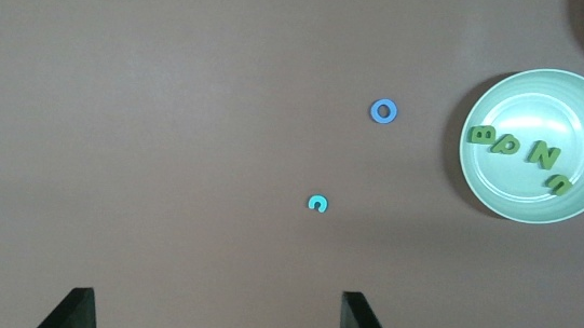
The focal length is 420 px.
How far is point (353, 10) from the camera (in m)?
0.562
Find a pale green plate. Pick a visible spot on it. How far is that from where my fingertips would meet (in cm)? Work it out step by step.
Where the fingertips would meet: at (218, 311), depth ≈ 16.4 cm
Pale green plate: at (533, 106), depth ≈ 54.7 cm
Forward = object depth - fingertip depth = 54.7 - 16.4 = 38.3 cm
Right of the fingertips ≈ 39.1 cm
Down from the fingertips ≈ -12.5 cm
Total distance = √(forward² + right² + down²) = √(38.3² + 39.1² + (-12.5)²) = 56.1 cm
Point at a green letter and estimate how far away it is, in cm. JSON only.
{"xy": [542, 154], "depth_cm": 54.7}
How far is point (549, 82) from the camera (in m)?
0.534
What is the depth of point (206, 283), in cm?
61.4
